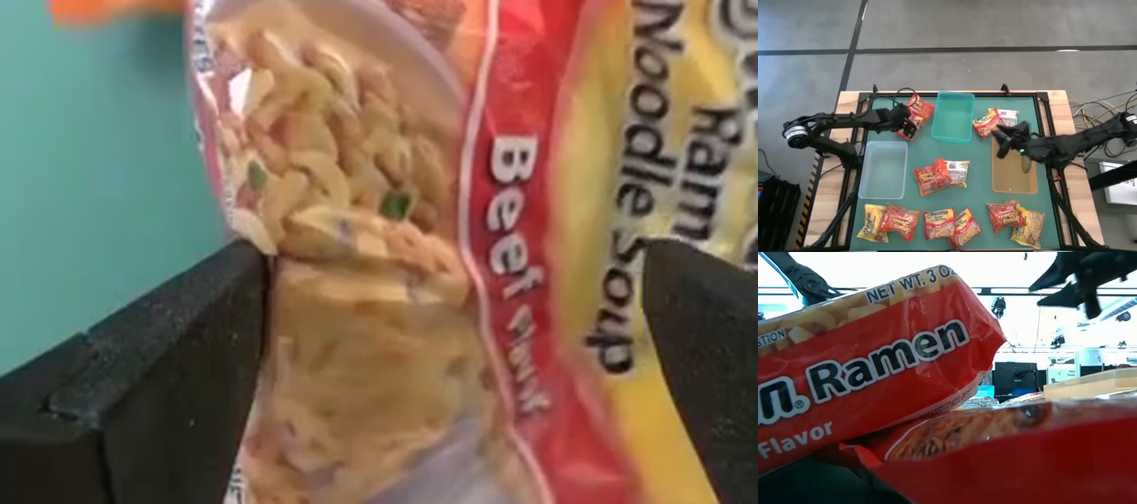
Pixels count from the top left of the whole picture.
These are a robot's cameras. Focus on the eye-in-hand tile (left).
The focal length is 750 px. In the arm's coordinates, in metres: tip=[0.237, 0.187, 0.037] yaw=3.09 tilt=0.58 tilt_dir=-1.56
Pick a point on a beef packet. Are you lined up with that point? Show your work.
Beef packet: at (501, 134)
Going straight down, the gripper lands at: (458, 273)
Error right in the image ≈ 0.006 m
Error up in the image ≈ 0.020 m
Image right, in the arm's axes = (cos(yaw), sin(yaw)) = (cos(3.09), sin(3.09)) = (-0.999, 0.052)
Image up, in the arm's axes = (-sin(yaw), cos(yaw)) = (-0.052, -0.999)
Move = error right × image right + error up × image up = 0.006 × (-0.999, 0.052) + 0.020 × (-0.052, -0.999) = (-0.007, -0.020) m
New position = tip + move = (0.237, 0.187) + (-0.007, -0.020) = (0.230, 0.167) m
Length of the move = √((-0.007)² + (-0.020)²) = 0.021 m
Lined up (within 0.02 m)? 0.021 ≥ 0.02, so no
